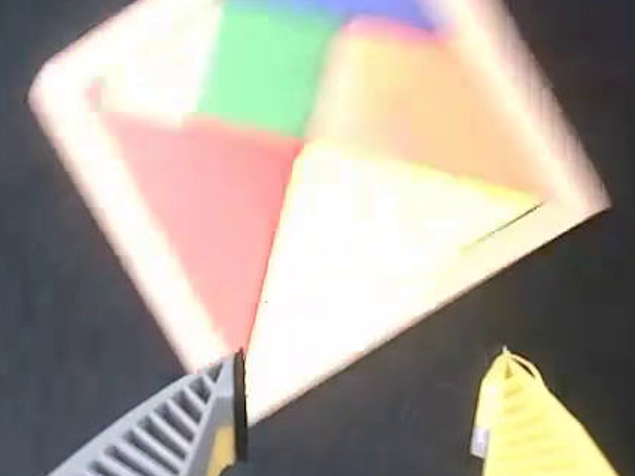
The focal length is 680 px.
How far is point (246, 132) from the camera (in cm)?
20.1
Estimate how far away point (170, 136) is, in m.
0.20
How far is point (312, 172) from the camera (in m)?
0.20
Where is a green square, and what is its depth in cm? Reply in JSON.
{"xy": [260, 85], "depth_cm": 20.1}
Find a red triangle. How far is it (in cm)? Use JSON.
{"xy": [210, 178], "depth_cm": 20.3}
